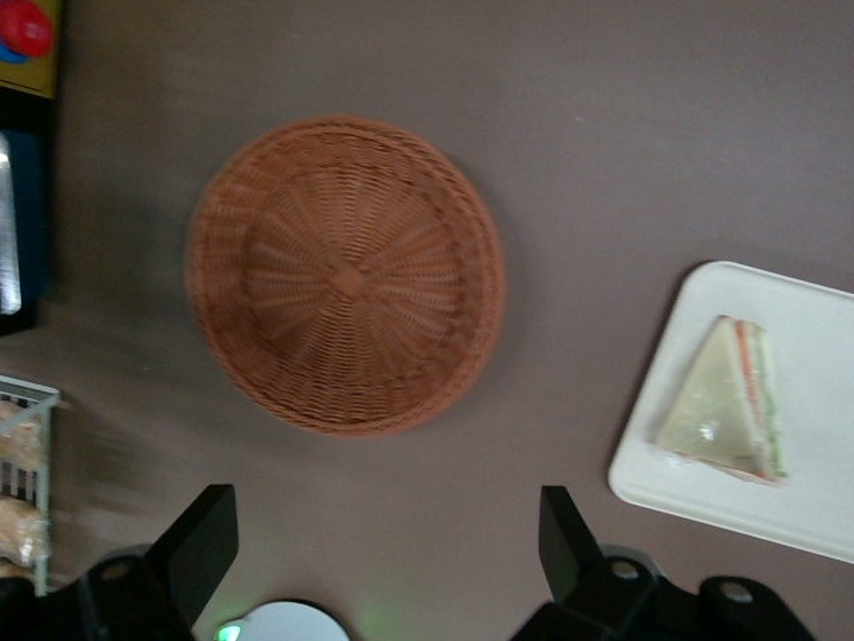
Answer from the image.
(1) If this photo were flipped left-to-right, on which side would the white triangular sandwich appear, right or left?
Solution: left
(2) To blur out the tray near (805, 513) for privacy, which half of the image should I blur, left or right?
Solution: right
